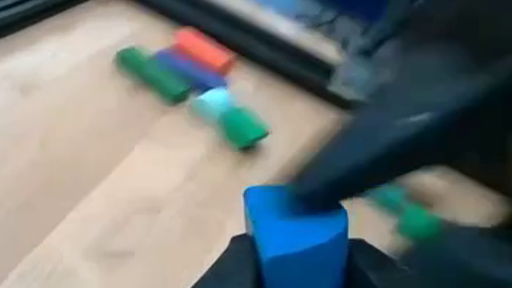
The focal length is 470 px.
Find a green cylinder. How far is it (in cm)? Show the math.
Pixel: (132, 59)
Edges: (121, 50), (185, 98)
Size in pixels = sqrt((185 - 121)^2 + (98 - 50)^2) = 80 px
Physical size: about 7.7 cm
Depth = focal length * physical size / size in pixels = 470 * 7.7 / 80 = 45.2 cm
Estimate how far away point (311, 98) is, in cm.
53.4
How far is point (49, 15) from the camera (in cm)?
44.9
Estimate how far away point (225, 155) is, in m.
0.40
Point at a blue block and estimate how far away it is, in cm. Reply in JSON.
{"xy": [301, 238], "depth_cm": 9.3}
